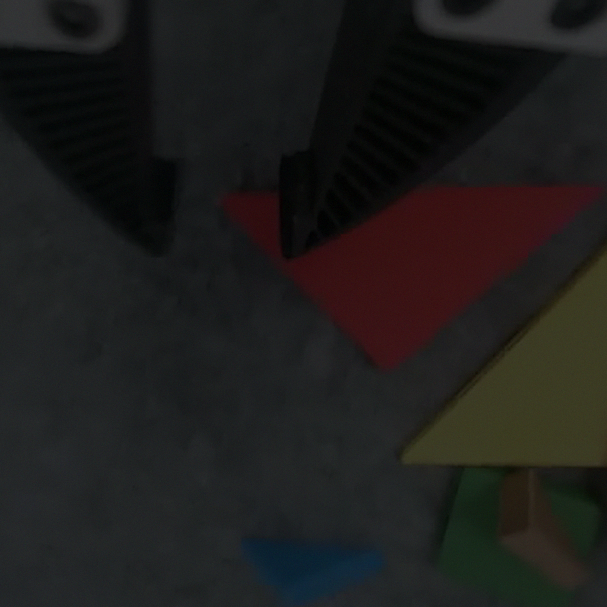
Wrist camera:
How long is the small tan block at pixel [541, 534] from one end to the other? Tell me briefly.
Estimated 1.3 in.

